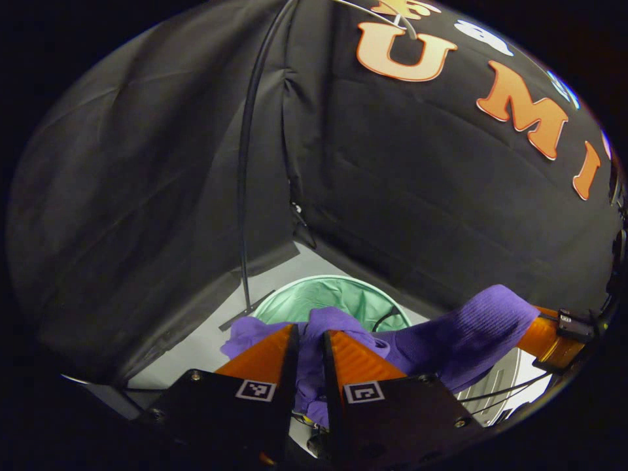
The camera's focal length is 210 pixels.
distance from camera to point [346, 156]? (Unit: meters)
0.722 meters
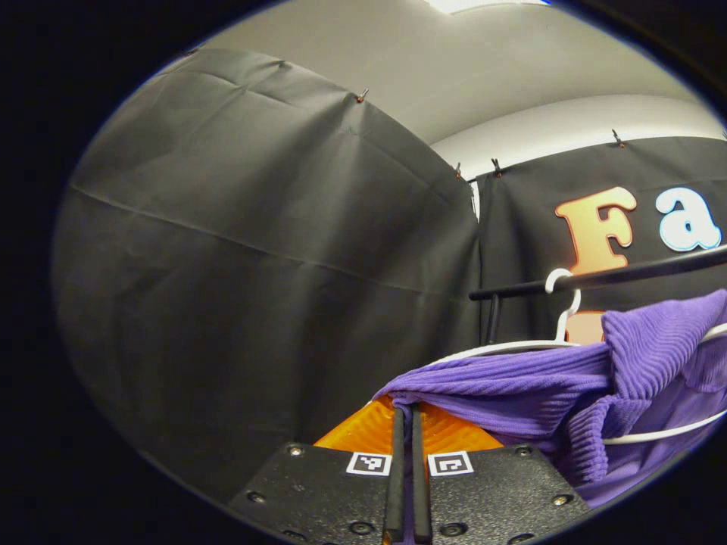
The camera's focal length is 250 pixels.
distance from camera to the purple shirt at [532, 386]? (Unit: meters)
0.077 meters
